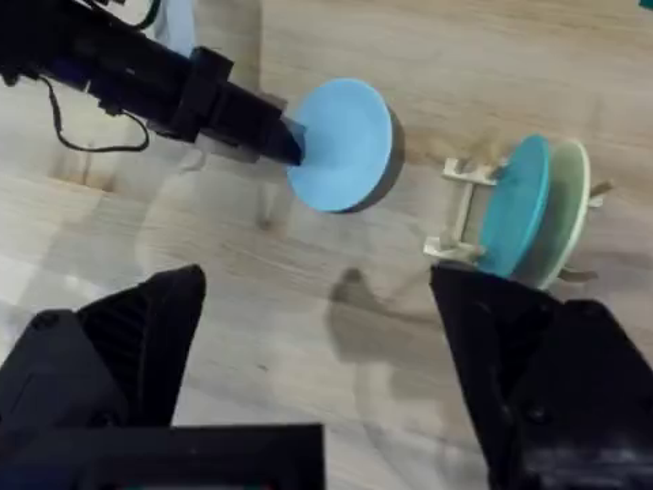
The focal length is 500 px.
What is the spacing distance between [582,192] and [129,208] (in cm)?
39.6

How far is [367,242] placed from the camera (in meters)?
0.445

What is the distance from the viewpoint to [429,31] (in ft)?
1.472

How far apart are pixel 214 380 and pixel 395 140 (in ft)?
0.889

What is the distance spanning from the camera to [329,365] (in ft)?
1.450

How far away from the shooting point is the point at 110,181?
1.622ft

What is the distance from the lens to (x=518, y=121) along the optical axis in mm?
429

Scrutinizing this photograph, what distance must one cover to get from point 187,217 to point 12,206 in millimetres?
198

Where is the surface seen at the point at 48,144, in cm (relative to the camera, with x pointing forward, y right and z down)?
(51.1, -29.1, -10.5)

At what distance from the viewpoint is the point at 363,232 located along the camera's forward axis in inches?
17.56

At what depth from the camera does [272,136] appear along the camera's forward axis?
0.398m

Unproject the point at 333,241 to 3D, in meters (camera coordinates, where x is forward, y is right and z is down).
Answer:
(0.450, 0.007, -0.003)

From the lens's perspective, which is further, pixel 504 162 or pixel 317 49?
pixel 317 49

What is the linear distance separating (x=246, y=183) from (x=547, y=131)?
26.9 centimetres

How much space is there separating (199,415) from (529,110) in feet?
1.315

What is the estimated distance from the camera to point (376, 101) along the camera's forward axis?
41.3cm

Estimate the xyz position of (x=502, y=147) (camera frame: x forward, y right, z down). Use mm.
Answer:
(430, 151, -84)

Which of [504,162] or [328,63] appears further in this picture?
[328,63]

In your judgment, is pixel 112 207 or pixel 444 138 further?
pixel 112 207

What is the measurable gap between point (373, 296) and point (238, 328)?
12.8cm

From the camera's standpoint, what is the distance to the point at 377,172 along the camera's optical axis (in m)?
0.417
